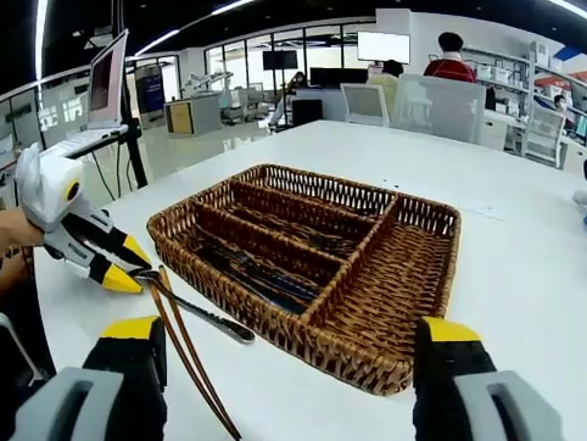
From the camera, how far is the point at 357,299? Round it.
Answer: 25 centimeters
What is the depth separation between the point at 194,419 and the point at 272,217, the farther of the two? Round it.
Answer: 24 centimeters
How far from the camera would you say the point at 340,107 is? Round it.
Answer: 355 centimeters
How far does the point at 255,234 lie from the point of view of this shot? Round it.
Answer: 30 centimeters
From the camera, how far is the point at 415,27? Round it.
Answer: 338 centimeters
How far away from the viewer does the point at 228,398 sit? Round it.
Answer: 17 centimeters
